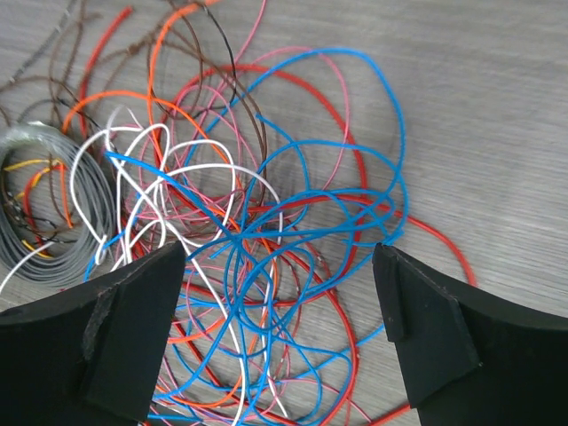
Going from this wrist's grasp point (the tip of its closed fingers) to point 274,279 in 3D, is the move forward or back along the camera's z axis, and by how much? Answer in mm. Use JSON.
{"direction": "forward", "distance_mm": 71}

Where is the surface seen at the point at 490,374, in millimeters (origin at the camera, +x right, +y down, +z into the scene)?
(41, 32, 68)

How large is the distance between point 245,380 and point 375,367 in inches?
3.18

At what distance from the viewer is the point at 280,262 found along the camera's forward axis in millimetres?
222

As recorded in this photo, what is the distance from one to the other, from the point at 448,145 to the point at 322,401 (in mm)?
177

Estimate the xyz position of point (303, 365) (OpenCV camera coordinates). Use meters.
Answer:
(0.012, 0.099, 0.226)

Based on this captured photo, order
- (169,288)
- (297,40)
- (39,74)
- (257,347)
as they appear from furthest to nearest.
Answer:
(39,74) > (257,347) > (297,40) > (169,288)

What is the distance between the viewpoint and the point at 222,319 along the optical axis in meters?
0.236

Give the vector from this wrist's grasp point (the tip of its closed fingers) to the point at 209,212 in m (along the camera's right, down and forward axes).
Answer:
(-0.042, -0.018, 0.058)

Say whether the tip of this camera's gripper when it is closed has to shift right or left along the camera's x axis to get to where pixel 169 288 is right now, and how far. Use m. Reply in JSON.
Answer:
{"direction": "left", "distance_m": 0.041}

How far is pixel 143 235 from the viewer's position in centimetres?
24.4

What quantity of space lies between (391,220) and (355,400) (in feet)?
0.386

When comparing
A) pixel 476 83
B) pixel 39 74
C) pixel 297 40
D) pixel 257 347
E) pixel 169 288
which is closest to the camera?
pixel 169 288

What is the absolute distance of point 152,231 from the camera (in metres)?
0.240

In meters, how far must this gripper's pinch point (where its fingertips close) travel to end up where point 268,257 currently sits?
0.054

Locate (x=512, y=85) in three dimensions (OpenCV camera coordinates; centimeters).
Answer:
(12.1, -6.7, 18.3)

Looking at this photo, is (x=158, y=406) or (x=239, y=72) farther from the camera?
(x=158, y=406)

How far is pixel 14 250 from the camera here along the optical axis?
0.263m

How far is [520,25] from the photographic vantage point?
0.179m

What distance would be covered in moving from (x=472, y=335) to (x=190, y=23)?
23.2 centimetres

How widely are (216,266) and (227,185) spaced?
0.181ft

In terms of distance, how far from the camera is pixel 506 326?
0.064m

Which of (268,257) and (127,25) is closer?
(268,257)

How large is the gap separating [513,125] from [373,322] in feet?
0.446

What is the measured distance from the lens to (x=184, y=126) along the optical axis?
22.9cm

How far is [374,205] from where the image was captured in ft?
0.642

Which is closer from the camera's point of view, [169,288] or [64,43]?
[169,288]
